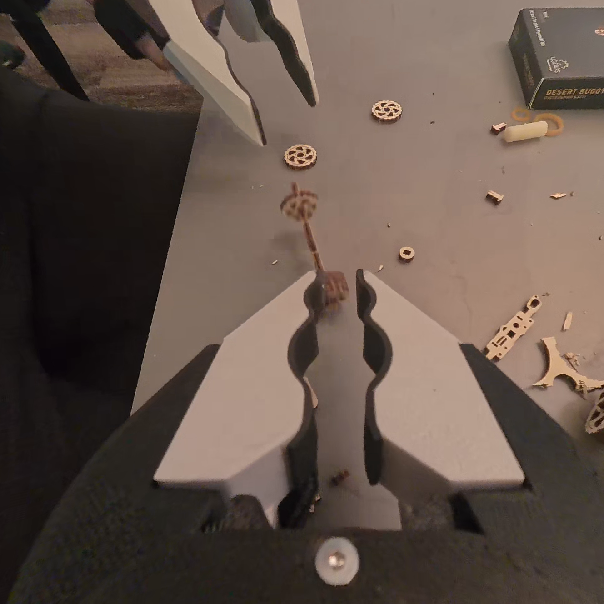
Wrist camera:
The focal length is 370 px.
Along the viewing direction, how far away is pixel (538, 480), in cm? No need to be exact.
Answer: Looks like 6 cm.
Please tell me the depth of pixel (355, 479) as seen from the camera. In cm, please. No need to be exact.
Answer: I'd estimate 15 cm.
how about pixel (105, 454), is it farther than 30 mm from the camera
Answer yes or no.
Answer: Yes
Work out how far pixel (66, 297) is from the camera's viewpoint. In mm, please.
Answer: Estimated at 283 mm.
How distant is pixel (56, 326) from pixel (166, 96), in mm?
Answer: Somewhere around 1518 mm.
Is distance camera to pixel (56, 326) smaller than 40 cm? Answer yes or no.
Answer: Yes
